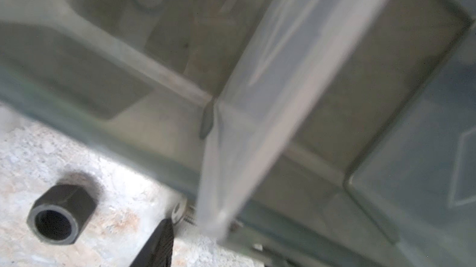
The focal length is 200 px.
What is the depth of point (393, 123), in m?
0.085
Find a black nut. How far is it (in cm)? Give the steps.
Pixel: (61, 212)
Opposite edges: (38, 198), (83, 228)
Apparent size = √((83 - 38)² + (228 - 198)²) = 54 px
True size ≈ 2.2 cm
Depth = focal length · true size / apparent size = 200 · 2.2 / 54 = 8.1 cm
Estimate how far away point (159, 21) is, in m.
0.074
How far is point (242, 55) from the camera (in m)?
0.077
